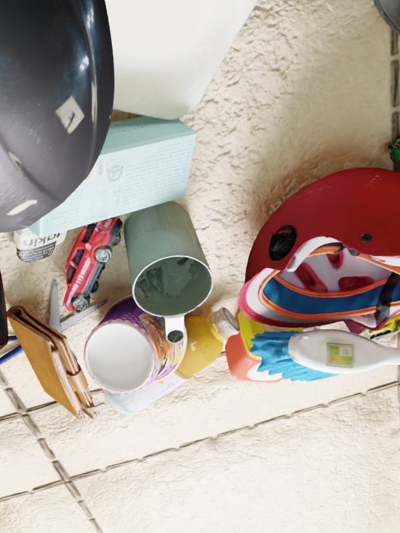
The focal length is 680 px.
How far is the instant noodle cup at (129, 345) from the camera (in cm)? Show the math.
Opposite edges: (153, 316), (110, 392)
Real span ≈ 10.0 cm
Apparent span = √((153 - 110)² + (392 - 316)²) = 87 px
Depth = focal length · real span / apparent span = 680 · 10.0 / 87 = 78.2 cm
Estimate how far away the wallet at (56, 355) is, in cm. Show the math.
Opposite edges: (22, 306), (80, 418)
Real span ≈ 14.7 cm
Apparent span = √((80 - 22)² + (418 - 306)²) = 126 px
Depth = focal length · real span / apparent span = 680 · 14.7 / 126 = 79.3 cm
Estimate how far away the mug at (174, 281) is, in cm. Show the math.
Opposite edges: (140, 210), (183, 340)
Real span ≈ 14.9 cm
Apparent span = √((183 - 140)² + (340 - 210)²) = 137 px
Depth = focal length · real span / apparent span = 680 · 14.9 / 137 = 74.0 cm
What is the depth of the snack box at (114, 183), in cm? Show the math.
Opposite edges: (29, 226), (188, 181)
Real span ≈ 15.6 cm
Apparent span = √((188 - 29)² + (226 - 181)²) = 165 px
Depth = focal length · real span / apparent span = 680 · 15.6 / 165 = 64.3 cm
